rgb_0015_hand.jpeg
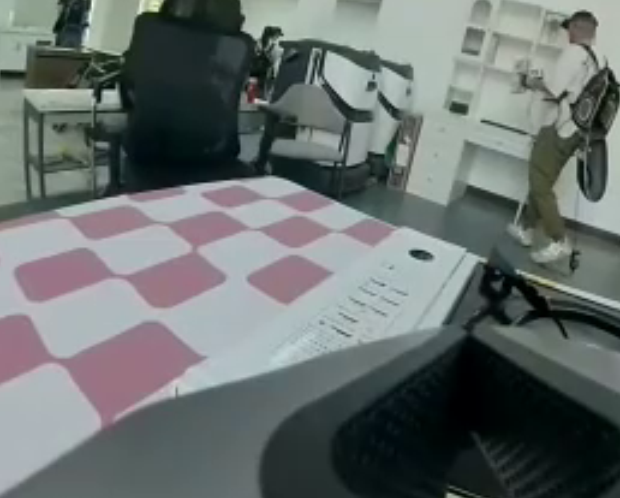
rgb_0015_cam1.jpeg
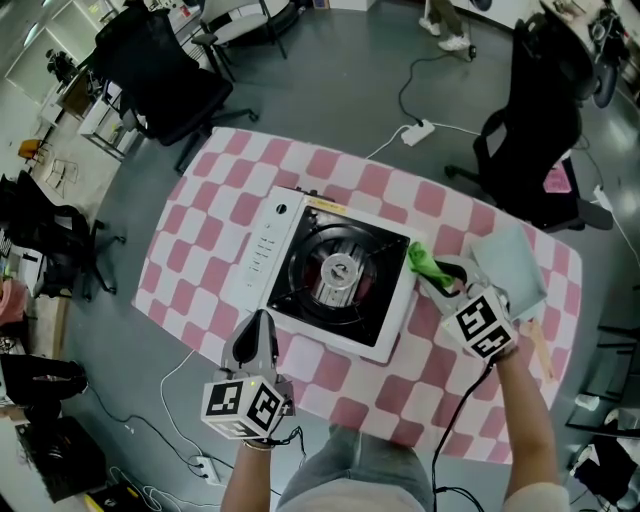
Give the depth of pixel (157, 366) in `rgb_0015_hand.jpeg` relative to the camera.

0.9 feet

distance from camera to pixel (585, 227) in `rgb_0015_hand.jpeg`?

8.6 feet

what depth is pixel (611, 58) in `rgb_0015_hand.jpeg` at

6.5 feet

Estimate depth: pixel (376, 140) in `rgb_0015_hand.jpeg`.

9.7 feet

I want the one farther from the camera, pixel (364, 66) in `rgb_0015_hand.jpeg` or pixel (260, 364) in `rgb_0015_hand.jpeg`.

Pixel (364, 66) in `rgb_0015_hand.jpeg`

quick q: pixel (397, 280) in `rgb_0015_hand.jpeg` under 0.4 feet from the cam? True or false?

False

